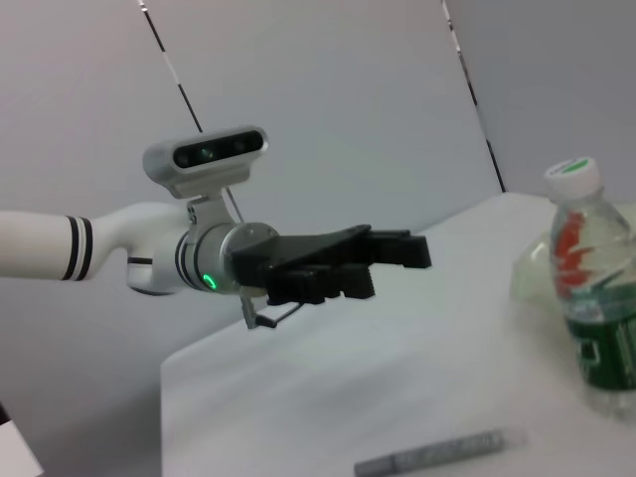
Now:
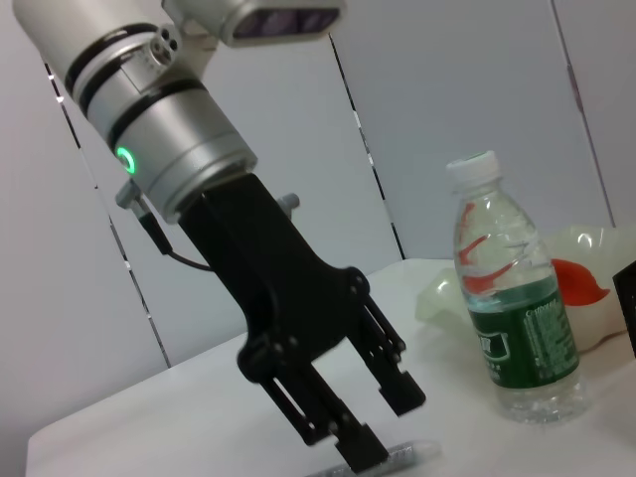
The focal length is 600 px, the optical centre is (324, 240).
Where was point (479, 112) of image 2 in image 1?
[592, 52]
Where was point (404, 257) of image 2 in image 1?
[504, 190]
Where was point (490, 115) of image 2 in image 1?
[604, 57]
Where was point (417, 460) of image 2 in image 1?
[504, 446]
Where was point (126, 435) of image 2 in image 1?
[240, 371]
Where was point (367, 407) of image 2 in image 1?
[457, 376]
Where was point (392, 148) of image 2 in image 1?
[494, 80]
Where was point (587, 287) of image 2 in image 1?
out of view
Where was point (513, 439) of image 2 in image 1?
[597, 435]
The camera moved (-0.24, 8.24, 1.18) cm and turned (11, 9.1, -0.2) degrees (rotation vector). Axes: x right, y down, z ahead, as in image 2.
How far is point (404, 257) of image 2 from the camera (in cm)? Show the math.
Same point in image 1: (504, 190)
Lens distortion: small
With the camera's turn undone = (504, 190) rotated by (-11, -9.1, 0.2) degrees = (404, 306)
Disparity in y = 306 - 257 = 49 px
Pixels from centre = 306 - 240 = 66 px
Depth = (focal length * move down - pixels from centre * move ahead) / disparity = (600 * 8.24 - 66 * 1.18) / 49 = (4944 - 77.88) / 49 = 4866.12 / 49 = 99.3 cm
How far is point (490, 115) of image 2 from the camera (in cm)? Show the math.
Same point in image 1: (604, 57)
Lens distortion: small
With the camera's turn undone = (604, 57) rotated by (-11, -9.1, 0.2) degrees = (487, 185)
Disparity in y = 185 - 115 = 70 px
Pixels from centre = 185 - 240 = -55 px
Depth = (focal length * move down - pixels from centre * move ahead) / disparity = (600 * 8.24 - (-55) * 1.18) / 70 = (4944 - (-64.9)) / 70 = 5008.9 / 70 = 71.6 cm
